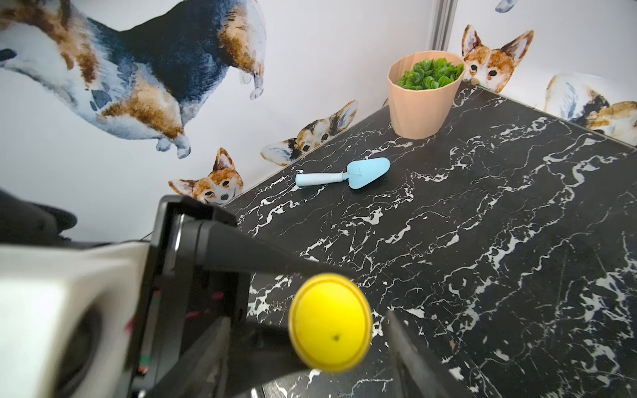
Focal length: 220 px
Operator: Find: distance between gripper tips and the lid.
Robot: 1.4 centimeters
